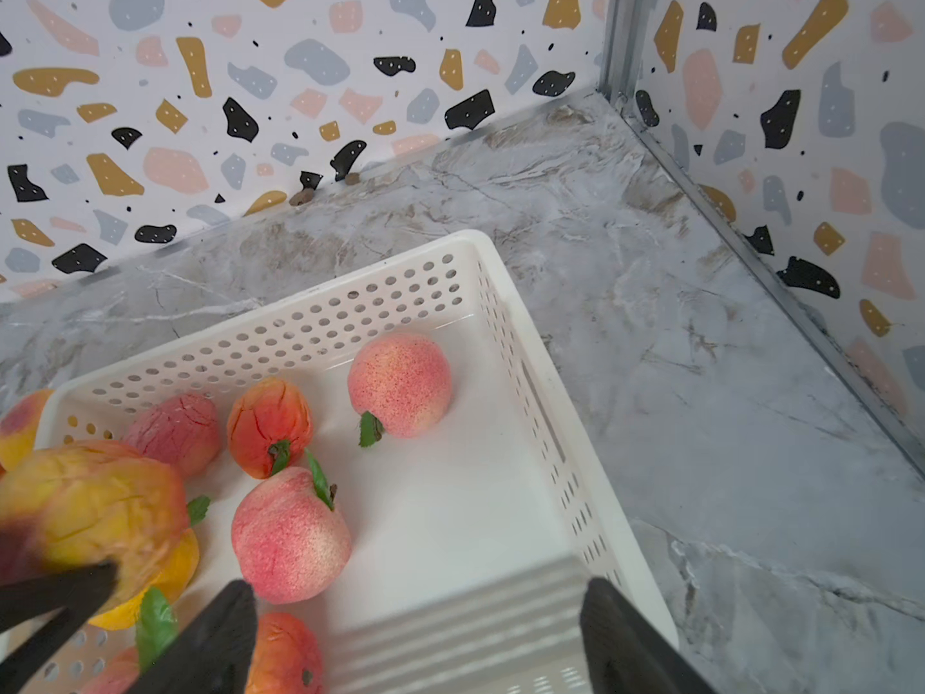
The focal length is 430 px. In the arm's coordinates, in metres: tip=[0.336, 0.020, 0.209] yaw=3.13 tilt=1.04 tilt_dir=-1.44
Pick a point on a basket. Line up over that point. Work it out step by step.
Basket: at (481, 509)
Going straight down, the gripper lands at: (497, 633)
Error right in the picture ~ -0.005 m
Error up in the picture ~ 0.067 m
Picture right, in the arm's axes = (cos(yaw), sin(yaw)) = (cos(3.13), sin(3.13)) = (-1.000, 0.012)
Picture up, in the arm's axes = (-sin(yaw), cos(yaw)) = (-0.012, -1.000)
Move = error right * picture right + error up * picture up = -0.005 * (-1.000, 0.012) + 0.067 * (-0.012, -1.000) = (0.004, -0.067) m
New position = tip + move = (0.336, 0.020) + (0.004, -0.067) = (0.340, -0.047) m
Length of the move = sqrt(0.004**2 + (-0.067)**2) = 0.067 m
Lined up before the move (within 0.02 m)? 0.067 >= 0.02, so no
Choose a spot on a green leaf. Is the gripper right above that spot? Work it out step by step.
Green leaf: at (154, 624)
Going straight down, the gripper lands at: (497, 633)
Error right in the picture ~ -0.190 m
Error up in the picture ~ 0.002 m
Picture right, in the arm's axes = (cos(yaw), sin(yaw)) = (cos(3.13), sin(3.13)) = (-1.000, 0.012)
Picture up, in the arm's axes = (-sin(yaw), cos(yaw)) = (-0.012, -1.000)
Move = error right * picture right + error up * picture up = -0.190 * (-1.000, 0.012) + 0.002 * (-0.012, -1.000) = (0.190, -0.004) m
New position = tip + move = (0.336, 0.020) + (0.190, -0.004) = (0.526, 0.016) m
Length of the move = sqrt(0.190**2 + (-0.004)**2) = 0.190 m
Lined up (within 0.02 m)? 0.190 >= 0.02, so no
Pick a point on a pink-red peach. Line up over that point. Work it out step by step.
Pink-red peach: at (399, 383)
Going straight down, the gripper lands at: (497, 633)
Error right in the picture ~ -0.047 m
Error up in the picture ~ 0.129 m
Picture right, in the arm's axes = (cos(yaw), sin(yaw)) = (cos(3.13), sin(3.13)) = (-1.000, 0.012)
Picture up, in the arm's axes = (-sin(yaw), cos(yaw)) = (-0.012, -1.000)
Move = error right * picture right + error up * picture up = -0.047 * (-1.000, 0.012) + 0.129 * (-0.012, -1.000) = (0.045, -0.130) m
New position = tip + move = (0.336, 0.020) + (0.045, -0.130) = (0.381, -0.110) m
Length of the move = sqrt(0.045**2 + (-0.130)**2) = 0.138 m
Lined up before the move (within 0.02 m)? 0.138 >= 0.02, so no
